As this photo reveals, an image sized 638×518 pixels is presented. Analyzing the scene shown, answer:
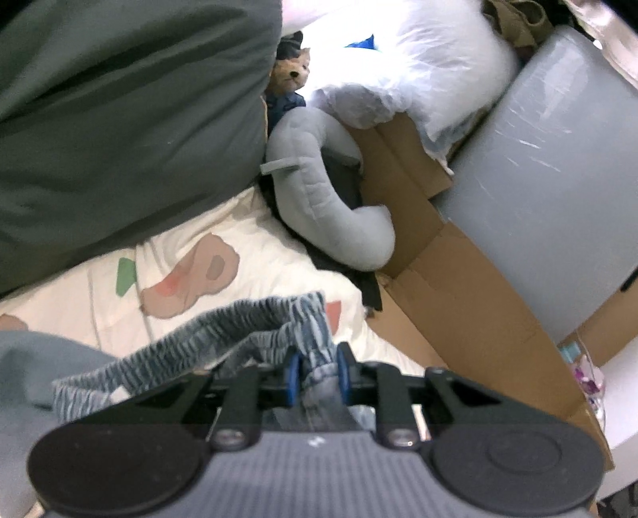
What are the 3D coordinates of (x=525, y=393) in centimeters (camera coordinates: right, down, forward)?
(37.1, 19.6, 42.9)

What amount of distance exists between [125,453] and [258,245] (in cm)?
34.3

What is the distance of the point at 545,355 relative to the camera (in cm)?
40.1

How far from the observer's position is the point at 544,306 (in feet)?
1.39

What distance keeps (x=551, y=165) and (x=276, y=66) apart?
45.6 centimetres

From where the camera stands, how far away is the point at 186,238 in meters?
0.32

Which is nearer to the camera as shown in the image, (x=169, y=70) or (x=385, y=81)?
(x=169, y=70)

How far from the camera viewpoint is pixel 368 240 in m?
0.41

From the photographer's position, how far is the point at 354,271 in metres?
0.45

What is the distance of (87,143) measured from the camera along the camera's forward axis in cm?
18.5

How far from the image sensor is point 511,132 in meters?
0.38

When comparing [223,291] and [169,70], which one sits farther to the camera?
[223,291]

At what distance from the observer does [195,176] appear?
0.945ft

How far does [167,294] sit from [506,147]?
1.795ft

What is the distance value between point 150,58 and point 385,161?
0.38 meters

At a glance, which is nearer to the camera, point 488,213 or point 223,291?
point 223,291

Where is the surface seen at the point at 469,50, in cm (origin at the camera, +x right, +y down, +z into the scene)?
(23.5, -37.9, 32.1)

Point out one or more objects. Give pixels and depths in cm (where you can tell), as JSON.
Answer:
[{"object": "gathered elastic waistband", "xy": [223, 327]}, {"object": "grey U-shaped neck pillow", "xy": [319, 199], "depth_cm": 37.7}, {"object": "dark green cushion", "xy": [127, 120], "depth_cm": 20.1}, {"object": "brown cardboard sheet", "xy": [458, 279], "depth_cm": 46.3}]
